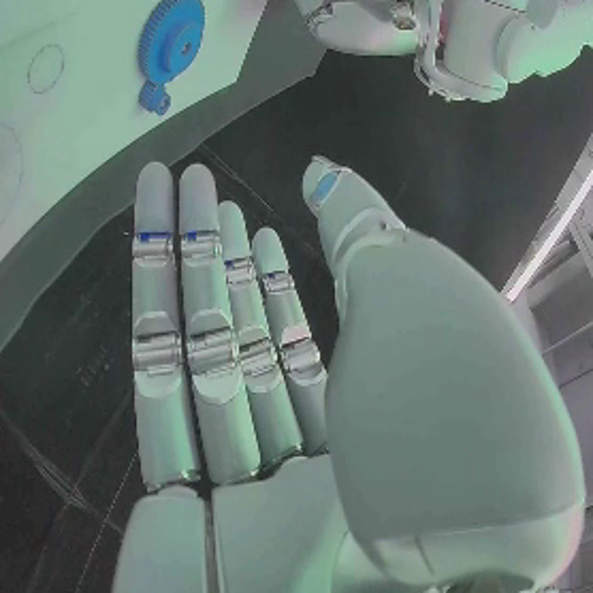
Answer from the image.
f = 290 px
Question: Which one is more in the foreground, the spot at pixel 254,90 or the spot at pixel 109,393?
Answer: The spot at pixel 254,90

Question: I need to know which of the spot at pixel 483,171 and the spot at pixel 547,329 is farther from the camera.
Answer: The spot at pixel 547,329

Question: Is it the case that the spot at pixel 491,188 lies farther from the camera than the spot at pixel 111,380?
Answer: Yes

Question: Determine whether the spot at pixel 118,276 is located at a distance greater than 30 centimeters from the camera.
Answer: Yes

